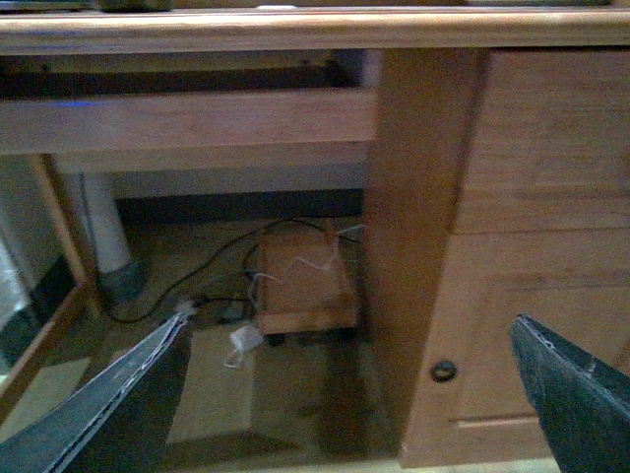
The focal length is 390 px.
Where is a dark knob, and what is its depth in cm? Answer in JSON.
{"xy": [445, 370], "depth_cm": 56.8}
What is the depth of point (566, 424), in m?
0.082
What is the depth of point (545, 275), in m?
0.469
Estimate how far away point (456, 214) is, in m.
0.432
